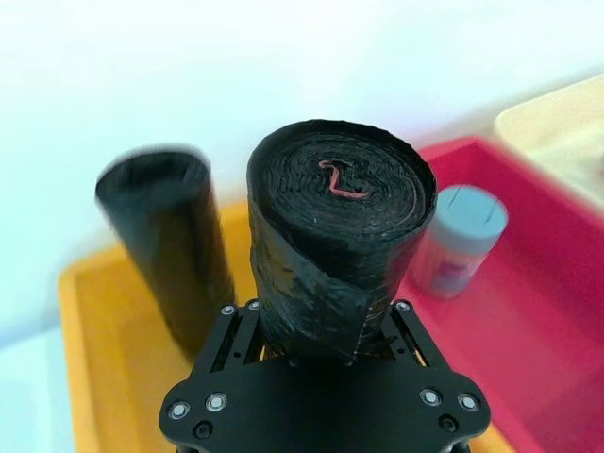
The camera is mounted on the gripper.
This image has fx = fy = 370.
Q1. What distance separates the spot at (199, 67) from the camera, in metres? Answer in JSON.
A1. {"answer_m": 0.208}

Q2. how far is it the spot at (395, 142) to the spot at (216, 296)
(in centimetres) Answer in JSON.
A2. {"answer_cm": 14.3}

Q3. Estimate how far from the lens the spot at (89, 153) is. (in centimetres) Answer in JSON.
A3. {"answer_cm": 21.0}

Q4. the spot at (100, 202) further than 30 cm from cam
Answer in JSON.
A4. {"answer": false}

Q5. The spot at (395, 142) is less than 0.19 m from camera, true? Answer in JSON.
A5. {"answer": true}

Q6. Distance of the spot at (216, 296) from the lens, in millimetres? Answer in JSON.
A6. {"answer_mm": 207}

